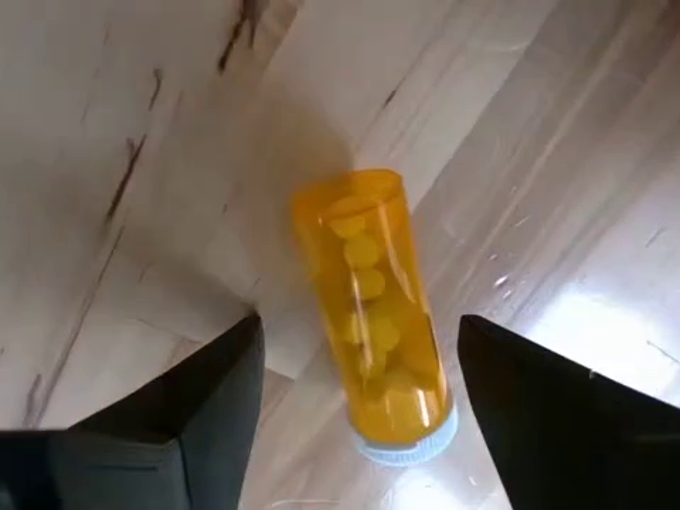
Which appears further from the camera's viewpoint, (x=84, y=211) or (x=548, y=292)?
(x=548, y=292)

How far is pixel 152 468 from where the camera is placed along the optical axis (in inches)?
1.95

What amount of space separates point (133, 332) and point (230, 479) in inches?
1.53

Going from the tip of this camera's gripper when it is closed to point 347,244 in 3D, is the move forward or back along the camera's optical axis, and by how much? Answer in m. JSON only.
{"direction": "back", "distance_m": 0.022}

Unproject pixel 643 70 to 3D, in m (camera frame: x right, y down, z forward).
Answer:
(0.068, -0.041, 0.103)

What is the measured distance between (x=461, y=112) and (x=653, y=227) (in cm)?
6.6

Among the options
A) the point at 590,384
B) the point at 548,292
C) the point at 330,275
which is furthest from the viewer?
the point at 548,292

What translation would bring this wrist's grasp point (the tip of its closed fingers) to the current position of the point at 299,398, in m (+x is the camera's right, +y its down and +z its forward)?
(-0.017, 0.017, 0.005)

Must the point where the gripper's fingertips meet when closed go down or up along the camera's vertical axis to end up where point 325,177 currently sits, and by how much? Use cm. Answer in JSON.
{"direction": "up", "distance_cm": 3.5}

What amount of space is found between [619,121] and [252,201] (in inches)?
3.36

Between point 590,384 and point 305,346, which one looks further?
point 305,346

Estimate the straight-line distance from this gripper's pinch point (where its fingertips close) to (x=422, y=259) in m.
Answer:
0.02

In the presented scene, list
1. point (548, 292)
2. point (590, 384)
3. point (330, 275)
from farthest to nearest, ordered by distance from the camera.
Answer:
point (548, 292) > point (330, 275) > point (590, 384)

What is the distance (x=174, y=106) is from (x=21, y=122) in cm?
2.6

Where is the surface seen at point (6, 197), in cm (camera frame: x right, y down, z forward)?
(-6.0, -1.0, 8.0)

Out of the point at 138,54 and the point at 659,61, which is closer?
the point at 138,54

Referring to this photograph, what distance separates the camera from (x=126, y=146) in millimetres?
82

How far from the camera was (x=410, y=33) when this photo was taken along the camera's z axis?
8.7 cm

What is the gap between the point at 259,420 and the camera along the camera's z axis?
0.376 feet

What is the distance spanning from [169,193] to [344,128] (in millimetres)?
37

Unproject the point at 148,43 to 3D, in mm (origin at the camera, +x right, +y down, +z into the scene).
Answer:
(-33, -36, 77)

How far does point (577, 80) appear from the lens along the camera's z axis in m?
0.10

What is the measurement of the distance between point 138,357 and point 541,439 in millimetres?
81

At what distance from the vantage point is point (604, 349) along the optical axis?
0.14 meters

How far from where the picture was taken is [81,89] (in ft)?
0.25

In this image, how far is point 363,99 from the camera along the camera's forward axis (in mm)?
90

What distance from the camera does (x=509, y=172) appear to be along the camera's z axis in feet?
0.34
